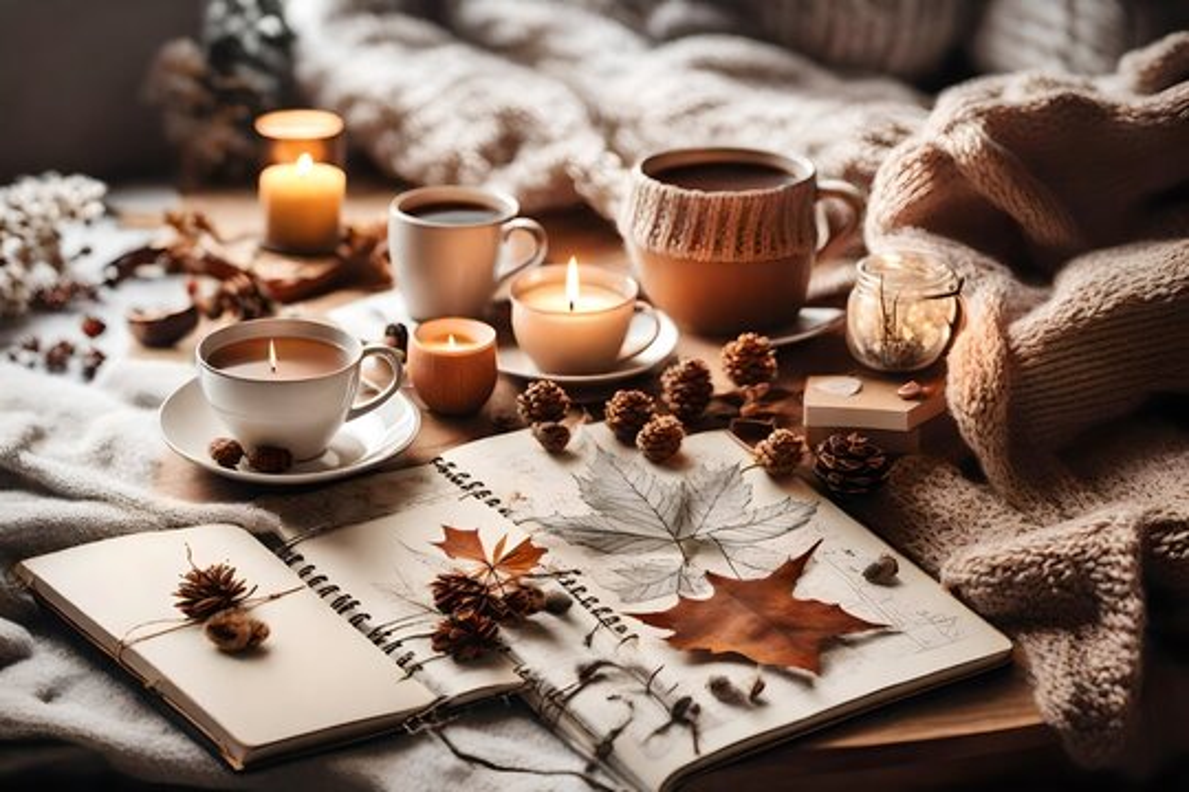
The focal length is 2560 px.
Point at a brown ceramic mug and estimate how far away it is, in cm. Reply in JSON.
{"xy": [729, 234], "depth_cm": 165.3}
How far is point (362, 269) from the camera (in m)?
1.84
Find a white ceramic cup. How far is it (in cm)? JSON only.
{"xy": [291, 397], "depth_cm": 148.4}
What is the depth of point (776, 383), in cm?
164.7
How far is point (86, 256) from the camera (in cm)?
189.3
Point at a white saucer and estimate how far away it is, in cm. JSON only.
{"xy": [326, 467], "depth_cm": 151.9}
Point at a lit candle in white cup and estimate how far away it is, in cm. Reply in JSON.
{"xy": [577, 317], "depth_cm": 160.5}
